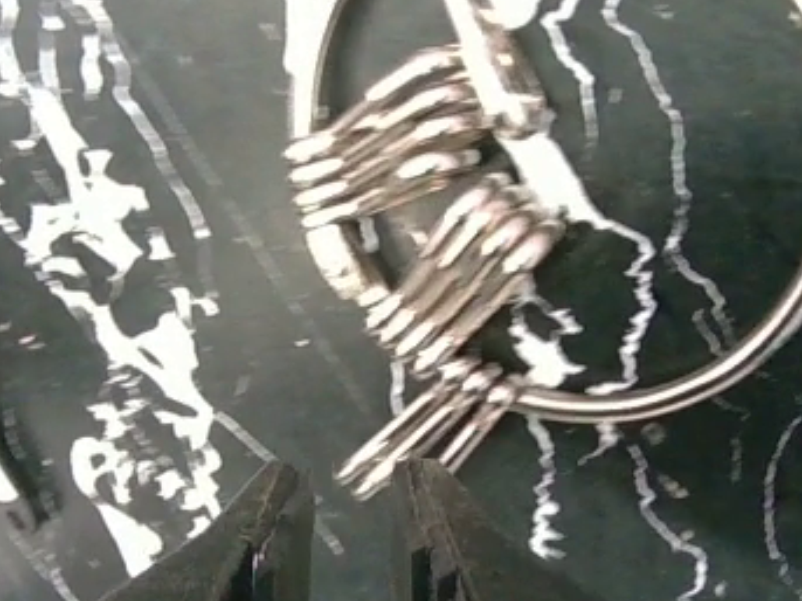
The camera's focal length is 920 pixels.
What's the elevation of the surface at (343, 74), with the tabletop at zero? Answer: 0.000 m
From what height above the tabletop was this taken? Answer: 0.125 m
